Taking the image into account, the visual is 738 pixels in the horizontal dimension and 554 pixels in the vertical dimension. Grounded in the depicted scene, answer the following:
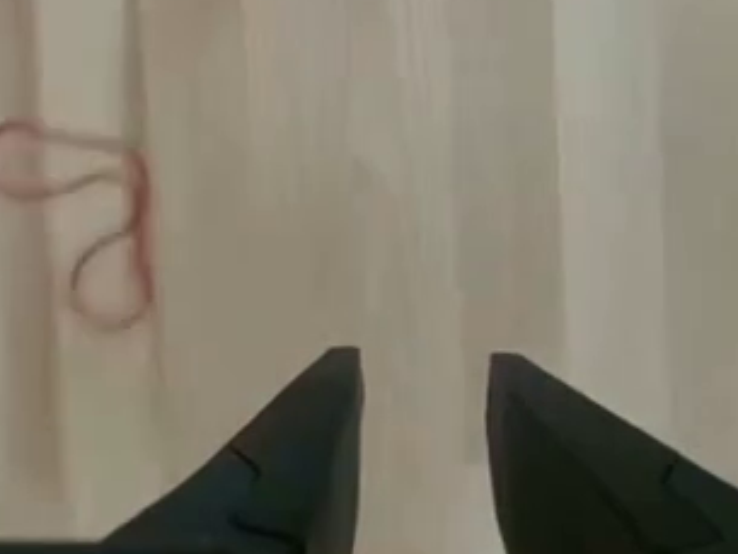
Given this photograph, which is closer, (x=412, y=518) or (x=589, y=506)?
(x=589, y=506)

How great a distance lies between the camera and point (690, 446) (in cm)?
36.8

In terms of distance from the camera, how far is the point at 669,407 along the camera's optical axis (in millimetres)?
367

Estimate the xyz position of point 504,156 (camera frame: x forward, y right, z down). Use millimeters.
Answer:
(356, 61, -55)

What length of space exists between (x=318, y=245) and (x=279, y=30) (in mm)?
99

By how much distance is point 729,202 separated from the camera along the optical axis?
0.36 metres

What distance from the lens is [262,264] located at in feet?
1.18

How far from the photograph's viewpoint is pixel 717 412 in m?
0.37

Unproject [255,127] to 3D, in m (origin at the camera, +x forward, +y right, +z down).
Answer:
(0.355, -0.052, -0.068)

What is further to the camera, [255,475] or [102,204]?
[102,204]

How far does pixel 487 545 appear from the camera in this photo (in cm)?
37.3

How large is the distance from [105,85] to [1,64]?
0.05 metres

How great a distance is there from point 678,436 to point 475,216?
0.14m

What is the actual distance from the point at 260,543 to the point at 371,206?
30.4 centimetres

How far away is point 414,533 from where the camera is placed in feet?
1.22

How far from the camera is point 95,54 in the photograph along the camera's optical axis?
35.2cm

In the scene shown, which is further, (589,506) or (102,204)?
(102,204)

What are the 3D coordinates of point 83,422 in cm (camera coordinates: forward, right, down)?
(36.8, -13.4, 6.8)

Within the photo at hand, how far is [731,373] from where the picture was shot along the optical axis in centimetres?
36.5

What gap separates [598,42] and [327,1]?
12.3 cm

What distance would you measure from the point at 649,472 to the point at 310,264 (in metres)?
0.29
